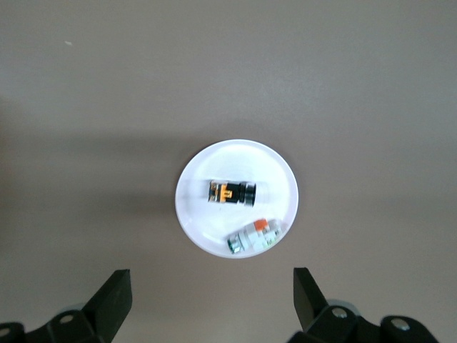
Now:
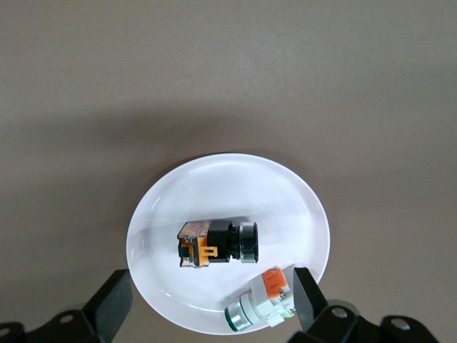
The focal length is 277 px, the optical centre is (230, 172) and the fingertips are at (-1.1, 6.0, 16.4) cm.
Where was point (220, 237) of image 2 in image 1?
[235, 186]
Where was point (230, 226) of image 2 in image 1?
[240, 183]
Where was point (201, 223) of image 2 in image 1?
[222, 180]
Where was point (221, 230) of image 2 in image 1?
[235, 183]
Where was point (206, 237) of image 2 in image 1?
[226, 186]
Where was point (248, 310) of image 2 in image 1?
[242, 238]
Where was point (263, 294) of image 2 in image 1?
[253, 230]
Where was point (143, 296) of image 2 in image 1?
[179, 222]
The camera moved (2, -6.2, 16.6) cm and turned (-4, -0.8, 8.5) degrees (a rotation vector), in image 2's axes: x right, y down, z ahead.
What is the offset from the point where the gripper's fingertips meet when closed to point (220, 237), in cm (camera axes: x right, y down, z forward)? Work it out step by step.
Match in image 1: (235, 186)
Lens distortion: small
With the camera's turn undone = (235, 186) rotated by (4, 0.8, -8.5) degrees = (239, 166)
Parallax in y = 166 - 237 = -71 px
Pixels from centre = 166 - 172 = -6 px
Depth = (focal length * move down - pixels from centre * move ahead) / parallax = (277 * (-6.2) - (-6) * 16.6) / (-71) = (-1717.4 - (-99.6)) / (-71) = -1617.8 / (-71) = 22.8 cm
Right of the camera = (x - centre x) * depth / focal length = (220 - 230) * 22.8 / 277 = -0.8 cm
Down from the camera = (y - centre y) * depth / focal length = (237 - 172) * 22.8 / 277 = 5.4 cm
From the fingertips = (right, down, depth) - fingertips = (-0.8, 5.4, 22.8) - (-1.1, 6.0, 16.4) = (0.3, -0.6, 6.4) cm
Between the fingers? no
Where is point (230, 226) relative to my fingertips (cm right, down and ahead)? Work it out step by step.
Match in image 1: (240, 183)
Lens distortion: small
With the camera's turn undone = (240, 183) rotated by (4, 0.8, -8.5) degrees = (244, 162)
Parallax in y = 162 - 226 = -64 px
Pixels from centre = 162 - 172 = -10 px
Depth = (focal length * move down - pixels from centre * move ahead) / parallax = (277 * (-6.2) - (-10) * 16.6) / (-64) = (-1717.4 - (-166)) / (-64) = -1551.4 / (-64) = 24.2 cm
Right of the camera = (x - centre x) * depth / focal length = (230 - 230) * 24.2 / 277 = 0.0 cm
Down from the camera = (y - centre y) * depth / focal length = (226 - 172) * 24.2 / 277 = 4.7 cm
From the fingertips = (right, down, depth) - fingertips = (0.0, 4.7, 24.2) - (-1.1, 6.0, 16.4) = (1.1, -1.3, 7.8) cm
Between the fingers? no
